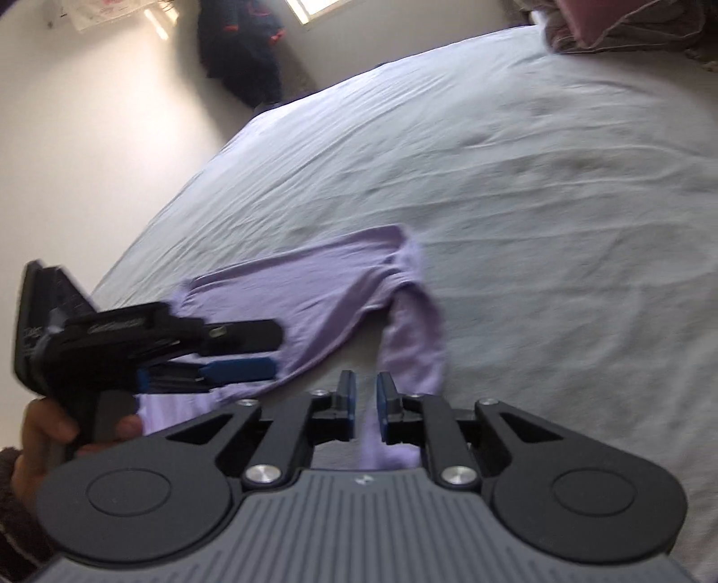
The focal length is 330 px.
**What's the z-distance of the dark garment at (242, 40) from the camera?
1) 2.516m
2) 3.656m
3) 1.732m
4) 1.192m**
3

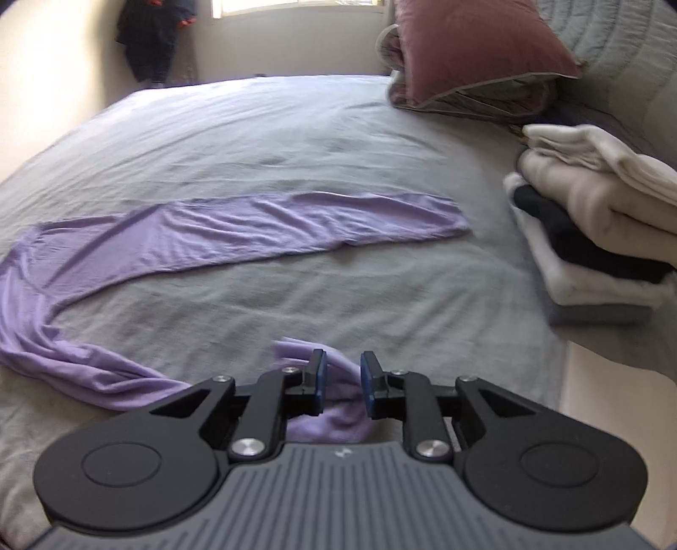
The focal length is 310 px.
**What's the z-distance of the surface at (365, 80) from the camera?
1) 1.125m
2) 0.791m**
1

